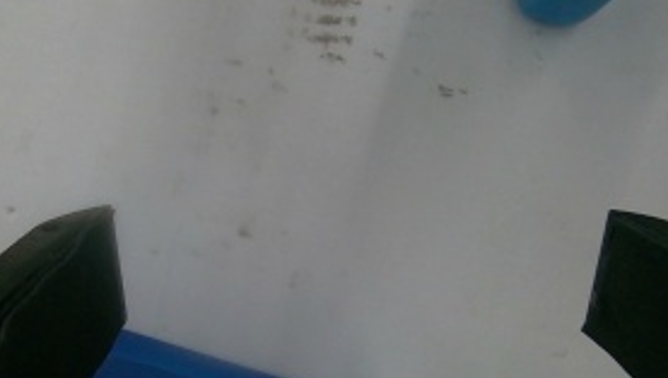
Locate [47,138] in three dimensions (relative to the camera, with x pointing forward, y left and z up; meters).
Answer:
(0.322, 0.182, 0.032)

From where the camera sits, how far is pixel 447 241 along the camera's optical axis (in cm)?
30.6

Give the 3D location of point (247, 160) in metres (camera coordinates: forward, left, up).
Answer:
(0.314, 0.053, 0.017)

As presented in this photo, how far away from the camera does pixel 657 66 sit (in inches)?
11.88

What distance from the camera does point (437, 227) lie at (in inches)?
12.07

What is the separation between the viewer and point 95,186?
0.32m

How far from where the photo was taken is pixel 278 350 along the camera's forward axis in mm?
311

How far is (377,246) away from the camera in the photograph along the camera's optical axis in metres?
0.31

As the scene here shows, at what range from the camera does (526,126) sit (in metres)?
0.30

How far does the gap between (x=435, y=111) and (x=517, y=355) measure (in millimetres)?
148

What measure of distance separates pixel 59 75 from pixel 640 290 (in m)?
0.34

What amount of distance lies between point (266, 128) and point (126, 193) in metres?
0.10

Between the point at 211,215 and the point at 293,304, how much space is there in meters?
0.07

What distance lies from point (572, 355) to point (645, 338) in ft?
0.80

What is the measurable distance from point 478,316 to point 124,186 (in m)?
0.23

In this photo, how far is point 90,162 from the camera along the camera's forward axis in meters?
0.32

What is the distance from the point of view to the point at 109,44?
32.1 centimetres

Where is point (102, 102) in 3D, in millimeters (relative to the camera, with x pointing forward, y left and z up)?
(320, 145, 54)
